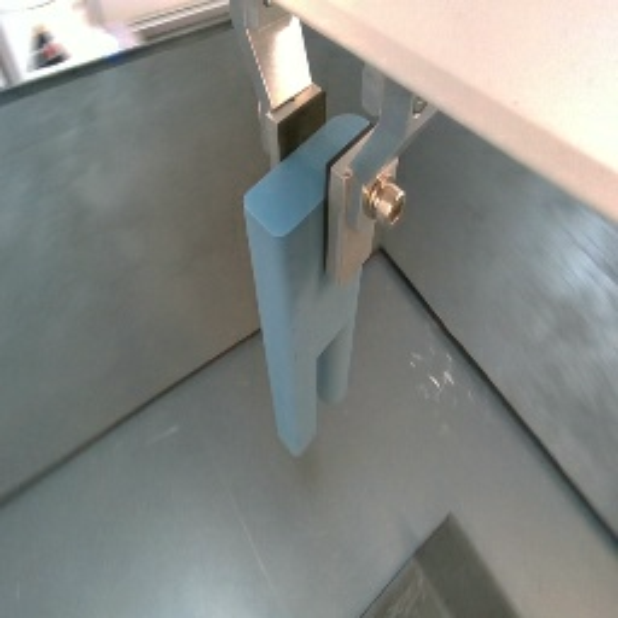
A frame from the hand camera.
depth offset point <211, 353> relative to point <418, 534> ... 0.055 metres
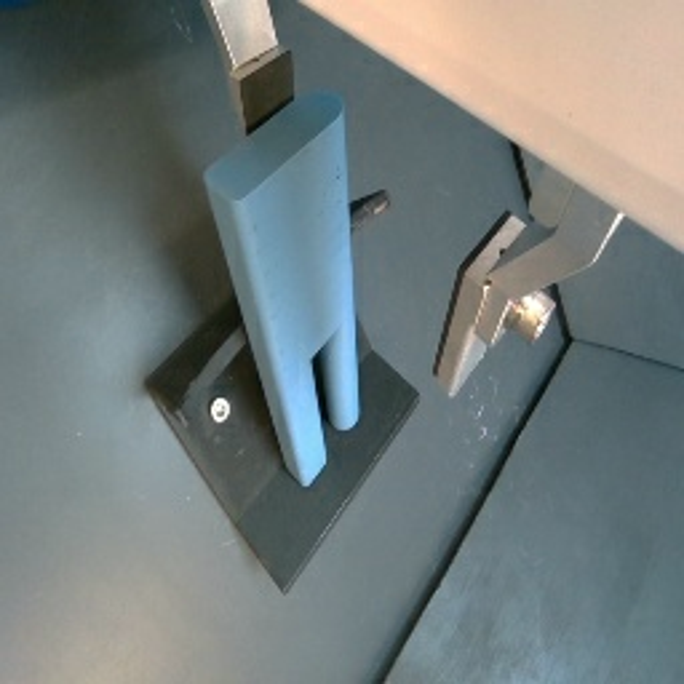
depth offset point <663, 565> relative to point <199, 479> ... 0.105 metres
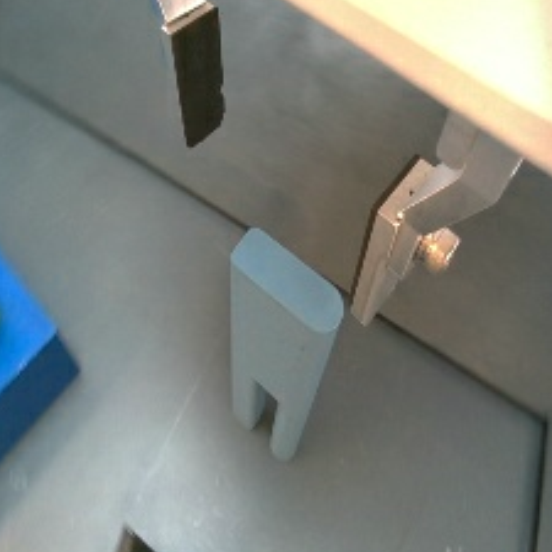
depth offset point <38, 197> relative to point <190, 415> ... 0.078 metres
